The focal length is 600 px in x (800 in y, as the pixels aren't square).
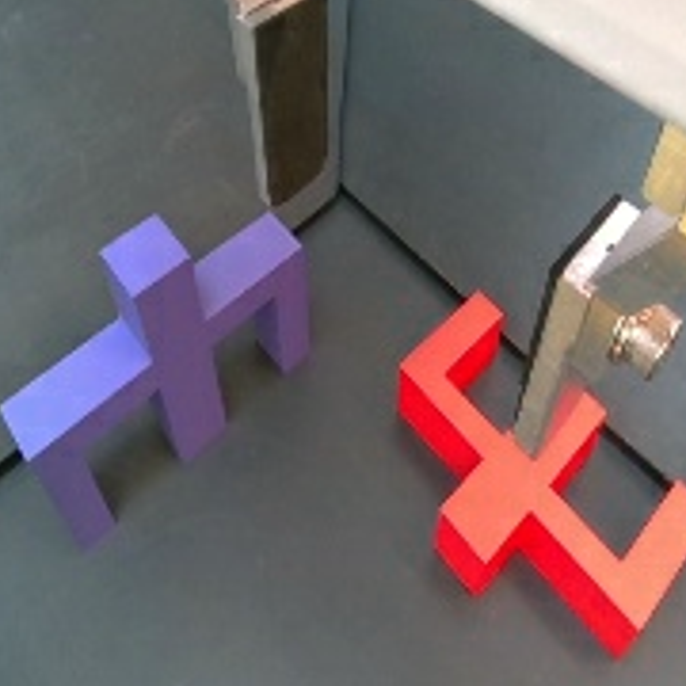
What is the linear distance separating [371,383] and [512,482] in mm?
105

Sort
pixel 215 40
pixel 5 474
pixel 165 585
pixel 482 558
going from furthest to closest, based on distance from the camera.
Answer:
pixel 215 40, pixel 5 474, pixel 165 585, pixel 482 558

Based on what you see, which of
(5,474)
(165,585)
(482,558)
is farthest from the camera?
(5,474)

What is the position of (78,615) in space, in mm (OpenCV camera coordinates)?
(-133, 103, 296)

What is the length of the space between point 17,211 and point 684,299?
0.368 meters

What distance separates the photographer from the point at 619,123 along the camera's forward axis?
1.130 feet

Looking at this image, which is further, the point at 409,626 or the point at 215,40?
the point at 215,40

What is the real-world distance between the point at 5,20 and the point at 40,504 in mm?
199

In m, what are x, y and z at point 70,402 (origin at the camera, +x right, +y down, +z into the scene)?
(-0.126, 0.021, 0.279)

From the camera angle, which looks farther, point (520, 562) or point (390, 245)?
point (390, 245)

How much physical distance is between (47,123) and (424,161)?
233 mm

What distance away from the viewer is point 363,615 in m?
0.292

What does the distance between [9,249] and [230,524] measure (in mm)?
167

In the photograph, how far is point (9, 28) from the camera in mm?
341

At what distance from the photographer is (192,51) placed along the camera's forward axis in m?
0.393

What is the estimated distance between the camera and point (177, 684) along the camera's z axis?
0.909 ft

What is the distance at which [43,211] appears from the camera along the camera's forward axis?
13.66 inches

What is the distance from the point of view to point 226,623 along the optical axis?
29.2cm

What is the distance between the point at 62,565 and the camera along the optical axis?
1.017 feet

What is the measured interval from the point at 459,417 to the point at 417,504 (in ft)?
0.142

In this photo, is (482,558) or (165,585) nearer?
(482,558)

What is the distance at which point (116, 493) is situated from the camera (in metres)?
0.331

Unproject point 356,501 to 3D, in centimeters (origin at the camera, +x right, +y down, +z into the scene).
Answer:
(0.8, 6.6, 32.5)
